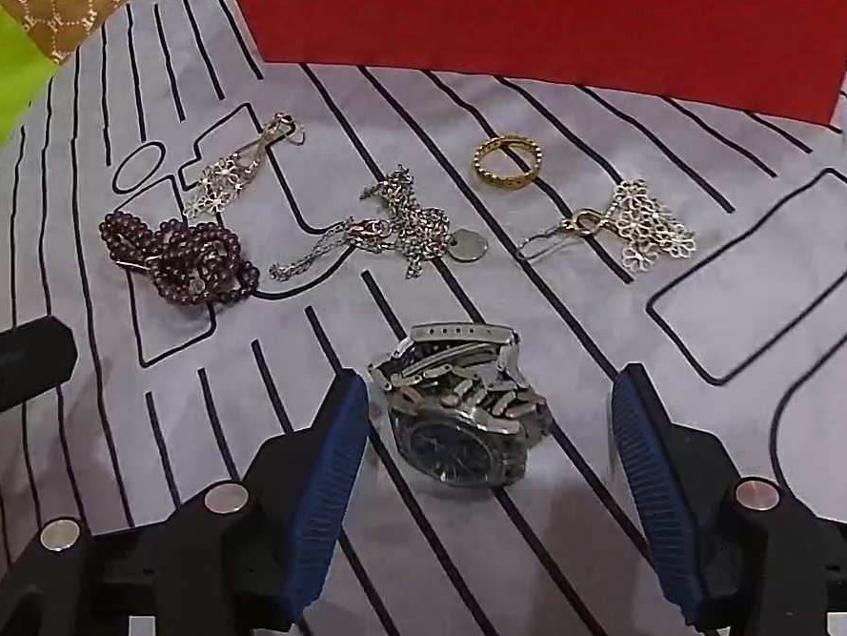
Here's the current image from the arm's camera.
Question: How much is the width of the silver watch, in cm? A rough figure will do.
Answer: 3

